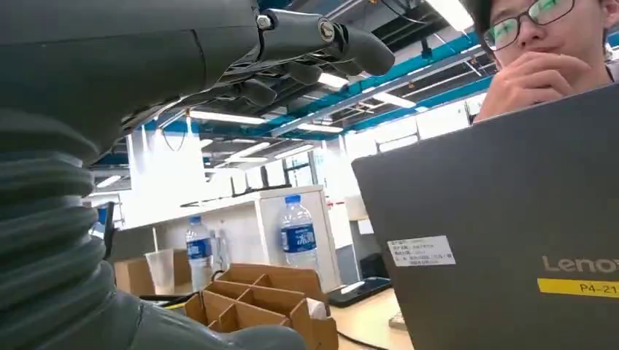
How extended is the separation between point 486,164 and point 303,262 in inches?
17.24

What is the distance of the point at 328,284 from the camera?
710mm

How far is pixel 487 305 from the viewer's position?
27.2 cm

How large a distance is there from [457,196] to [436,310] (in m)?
0.125

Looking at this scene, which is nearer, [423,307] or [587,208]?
[587,208]

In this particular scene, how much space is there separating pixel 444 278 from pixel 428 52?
4412 mm

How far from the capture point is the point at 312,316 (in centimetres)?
31.1

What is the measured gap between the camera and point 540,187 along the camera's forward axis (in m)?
0.222

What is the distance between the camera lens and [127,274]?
1.020m

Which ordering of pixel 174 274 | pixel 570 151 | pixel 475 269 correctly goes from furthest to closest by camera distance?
pixel 174 274 > pixel 475 269 > pixel 570 151

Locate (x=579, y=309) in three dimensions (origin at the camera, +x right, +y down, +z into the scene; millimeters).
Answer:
(195, 98, 228)

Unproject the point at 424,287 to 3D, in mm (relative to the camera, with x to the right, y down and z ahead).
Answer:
(109, 110, 308)

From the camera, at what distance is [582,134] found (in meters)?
0.199

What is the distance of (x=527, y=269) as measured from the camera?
0.242m

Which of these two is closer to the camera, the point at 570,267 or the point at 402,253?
the point at 570,267

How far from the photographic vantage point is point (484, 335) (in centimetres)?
28.4

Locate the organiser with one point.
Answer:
[256,307]

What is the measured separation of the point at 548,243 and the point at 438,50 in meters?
4.450
